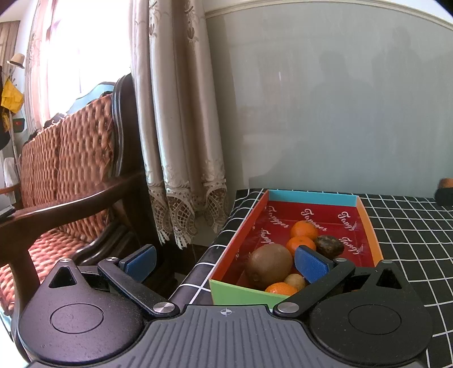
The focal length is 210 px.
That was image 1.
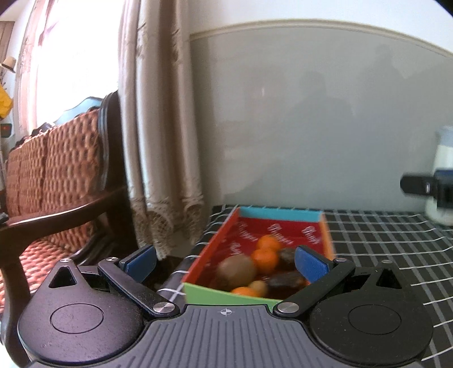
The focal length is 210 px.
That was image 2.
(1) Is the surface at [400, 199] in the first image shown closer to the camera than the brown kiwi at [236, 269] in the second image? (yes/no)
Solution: no
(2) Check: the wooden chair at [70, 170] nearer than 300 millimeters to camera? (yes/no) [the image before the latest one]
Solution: no
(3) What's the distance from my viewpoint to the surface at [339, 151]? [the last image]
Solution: 513 millimeters
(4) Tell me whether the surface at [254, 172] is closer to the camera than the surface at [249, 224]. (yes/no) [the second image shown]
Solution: no
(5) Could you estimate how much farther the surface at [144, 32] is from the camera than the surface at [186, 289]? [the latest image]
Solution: 198 millimeters
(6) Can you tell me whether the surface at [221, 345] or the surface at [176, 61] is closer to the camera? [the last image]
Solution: the surface at [221, 345]
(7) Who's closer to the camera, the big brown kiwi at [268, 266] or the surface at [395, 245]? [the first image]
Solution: the big brown kiwi at [268, 266]
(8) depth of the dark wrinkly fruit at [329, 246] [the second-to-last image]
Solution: 241 millimeters
